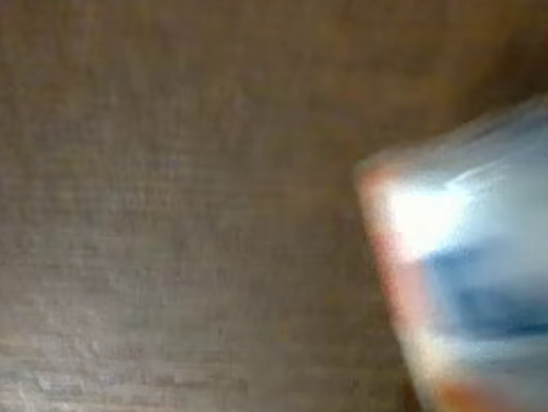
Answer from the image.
1. How far does the spot at pixel (353, 71) lie from the point of view of this shot? Answer in a sentence.
The spot at pixel (353, 71) is at a depth of 8.6 centimeters.
2. Report the depth value at the spot at pixel (187, 192). Answer in a sentence.
Measured from the camera, the spot at pixel (187, 192) is 9.7 centimeters away.
3. Under 13 centimeters from the camera, the spot at pixel (76, 105)? Write 1 for yes and 0 for no.
1
4. What is the depth value of the spot at pixel (194, 12)? Answer in a sentence.
The spot at pixel (194, 12) lies at roughly 8.9 centimeters from the camera.
5. depth from camera for the spot at pixel (540, 35)
Answer in a sentence.
The camera's distance to the spot at pixel (540, 35) comes out to 7.9 centimeters.
